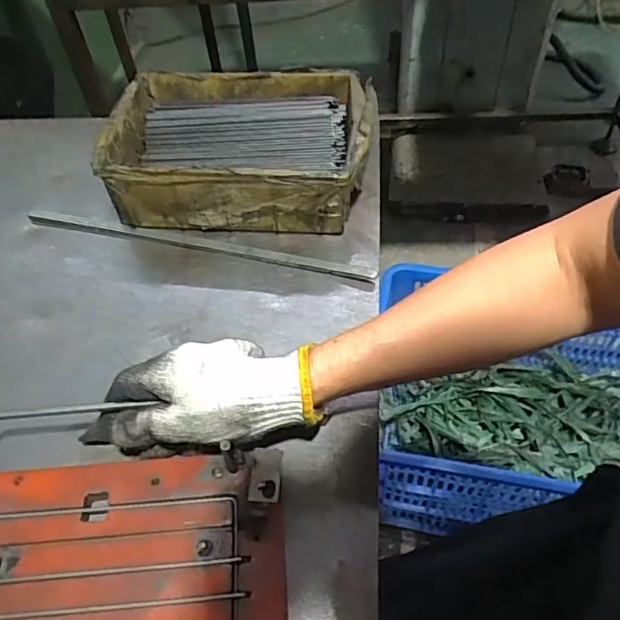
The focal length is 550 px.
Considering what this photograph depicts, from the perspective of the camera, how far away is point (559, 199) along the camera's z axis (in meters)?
1.51

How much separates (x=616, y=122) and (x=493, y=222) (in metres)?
0.48

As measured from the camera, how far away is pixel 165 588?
0.33m

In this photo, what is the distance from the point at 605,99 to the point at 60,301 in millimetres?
1909

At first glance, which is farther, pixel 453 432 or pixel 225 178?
pixel 453 432

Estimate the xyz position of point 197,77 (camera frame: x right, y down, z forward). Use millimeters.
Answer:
(-122, -253, 595)

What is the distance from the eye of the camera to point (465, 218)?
1.50 meters

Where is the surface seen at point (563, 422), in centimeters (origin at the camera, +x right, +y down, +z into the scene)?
(49.2, 21.8, 106.2)

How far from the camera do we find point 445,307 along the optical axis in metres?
0.36

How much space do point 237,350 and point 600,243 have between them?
9.39 inches

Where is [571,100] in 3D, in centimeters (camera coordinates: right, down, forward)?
(84.5, -67.8, 177.4)

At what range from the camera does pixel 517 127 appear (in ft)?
5.32

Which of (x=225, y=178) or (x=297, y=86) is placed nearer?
(x=225, y=178)

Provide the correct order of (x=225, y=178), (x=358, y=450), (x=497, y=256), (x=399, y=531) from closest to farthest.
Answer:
(x=497, y=256) → (x=358, y=450) → (x=225, y=178) → (x=399, y=531)

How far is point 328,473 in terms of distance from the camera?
38.8 cm

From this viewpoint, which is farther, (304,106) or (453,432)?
(453,432)

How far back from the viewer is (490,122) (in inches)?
63.36

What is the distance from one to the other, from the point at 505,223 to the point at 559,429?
0.65 meters

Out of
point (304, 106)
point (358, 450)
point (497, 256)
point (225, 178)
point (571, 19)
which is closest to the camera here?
point (497, 256)

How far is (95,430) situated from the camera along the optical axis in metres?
0.40

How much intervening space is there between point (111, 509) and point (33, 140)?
48.8 centimetres

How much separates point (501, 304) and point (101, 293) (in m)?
0.34

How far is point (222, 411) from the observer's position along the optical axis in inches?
13.55
